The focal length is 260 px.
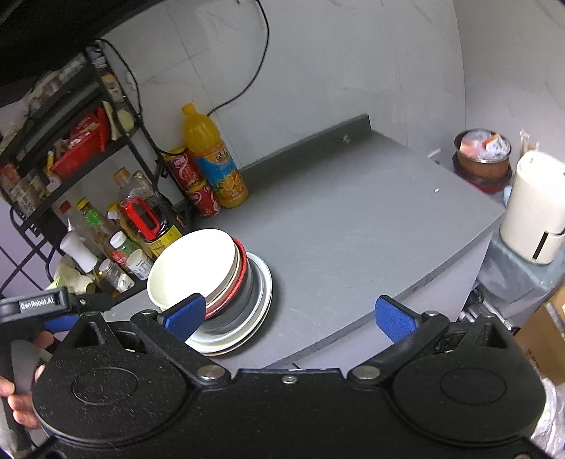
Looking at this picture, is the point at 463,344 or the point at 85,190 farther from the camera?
the point at 85,190

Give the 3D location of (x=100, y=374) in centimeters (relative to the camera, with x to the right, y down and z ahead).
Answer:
(-4.7, 3.5, 4.5)

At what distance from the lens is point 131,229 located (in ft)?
1.709

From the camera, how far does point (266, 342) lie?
37.9 centimetres

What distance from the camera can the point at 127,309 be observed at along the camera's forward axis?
1.727ft

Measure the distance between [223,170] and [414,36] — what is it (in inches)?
29.63

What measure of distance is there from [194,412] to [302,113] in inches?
28.63

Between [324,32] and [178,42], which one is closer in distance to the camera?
[178,42]

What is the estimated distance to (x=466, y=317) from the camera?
0.745m

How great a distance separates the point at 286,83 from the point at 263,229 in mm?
386

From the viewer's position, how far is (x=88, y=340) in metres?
0.066

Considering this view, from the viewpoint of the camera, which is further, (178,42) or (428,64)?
(428,64)

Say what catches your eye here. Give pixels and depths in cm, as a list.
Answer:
- orange drink bottle (211, 159): 56.6 cm

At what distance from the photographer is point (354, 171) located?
615 millimetres

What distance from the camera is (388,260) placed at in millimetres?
412

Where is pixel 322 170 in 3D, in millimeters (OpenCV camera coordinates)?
(82, -163, 660)

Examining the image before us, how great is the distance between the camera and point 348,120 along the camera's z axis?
0.723 m

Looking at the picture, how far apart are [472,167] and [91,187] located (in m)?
1.162
